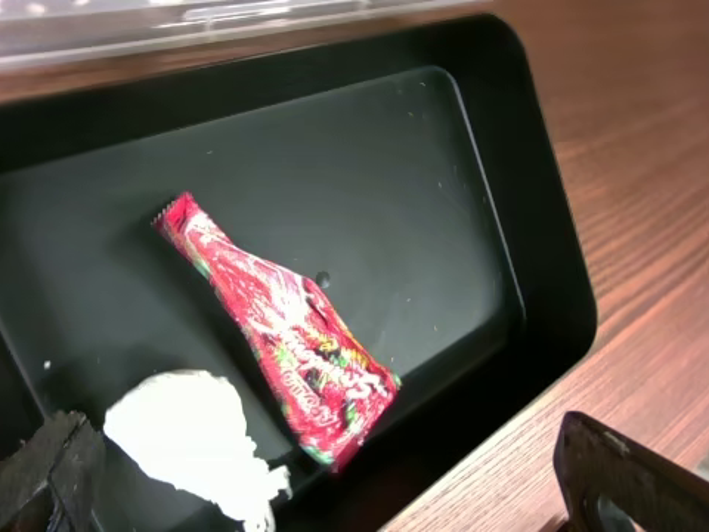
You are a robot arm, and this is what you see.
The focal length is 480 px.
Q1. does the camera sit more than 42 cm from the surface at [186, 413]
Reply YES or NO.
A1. NO

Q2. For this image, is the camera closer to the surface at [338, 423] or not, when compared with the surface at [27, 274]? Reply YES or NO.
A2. NO

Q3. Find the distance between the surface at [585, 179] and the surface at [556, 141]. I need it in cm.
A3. Approx. 3.9 cm

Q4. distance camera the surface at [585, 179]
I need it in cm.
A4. Approx. 34.7 cm

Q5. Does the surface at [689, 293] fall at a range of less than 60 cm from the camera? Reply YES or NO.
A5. YES

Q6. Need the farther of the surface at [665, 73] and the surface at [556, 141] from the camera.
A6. The surface at [665, 73]

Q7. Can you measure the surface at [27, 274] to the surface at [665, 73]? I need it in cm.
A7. Approx. 48.3 cm

